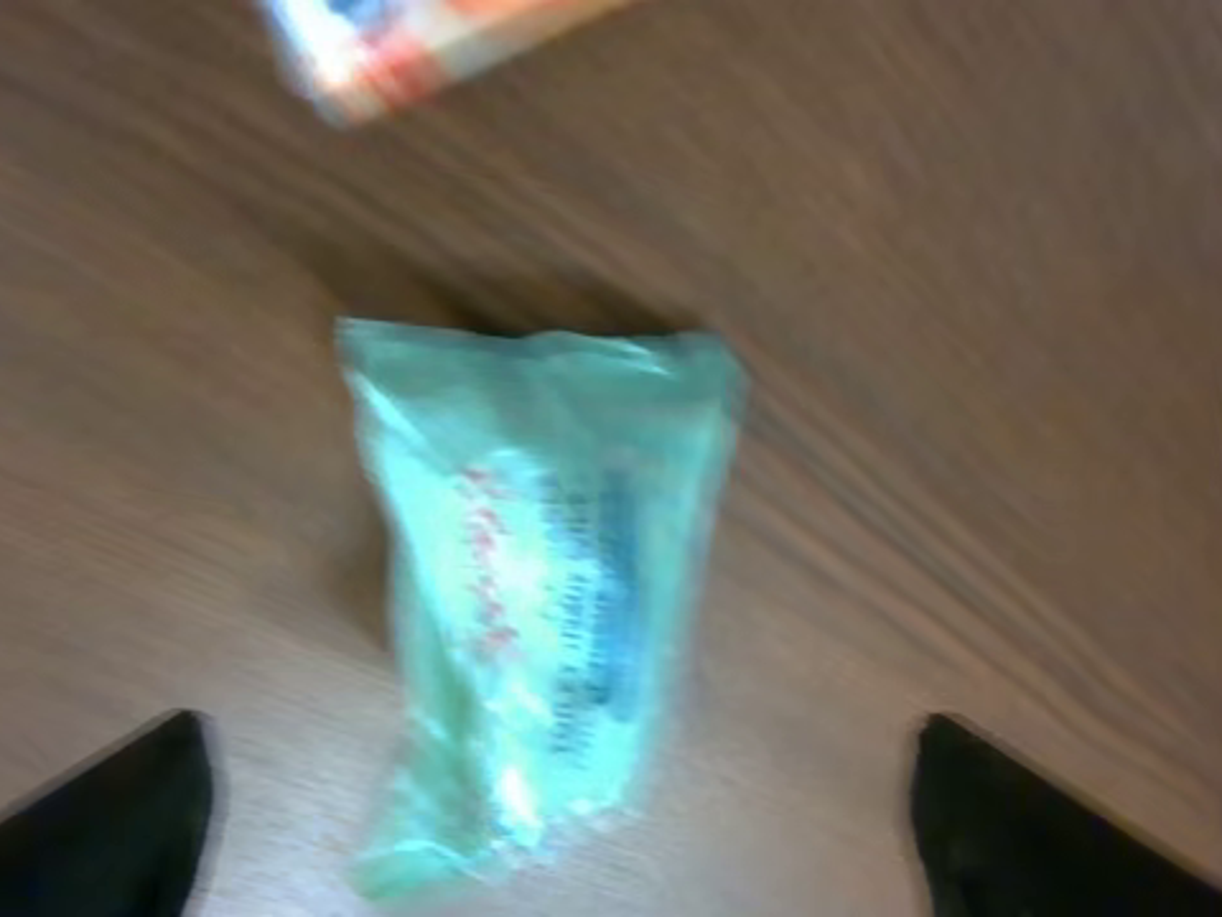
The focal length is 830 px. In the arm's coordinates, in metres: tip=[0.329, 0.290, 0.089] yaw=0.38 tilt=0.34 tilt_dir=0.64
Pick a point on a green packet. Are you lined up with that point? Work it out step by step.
Green packet: pixel (548, 436)
Where the gripper would land: (436, 525)
Offset right in the image ~ 0.022 m
Offset up in the image ~ 0.015 m
Image right, in the arm's axes = (cos(yaw), sin(yaw)) = (cos(0.38), sin(0.38)) = (0.929, 0.371)
Image up, in the arm's axes = (-sin(yaw), cos(yaw)) = (-0.371, 0.929)
Move = offset right * image right + offset up * image up = 0.022 * (0.929, 0.371) + 0.015 * (-0.371, 0.929) = (0.015, 0.022) m
Goal = tip + move = (0.329, 0.290) + (0.015, 0.022) = (0.344, 0.312) m
Length of the move = sqrt(0.015**2 + 0.022**2) = 0.027 m
Lined up (within 0.02 m)? 0.027 >= 0.02, so no
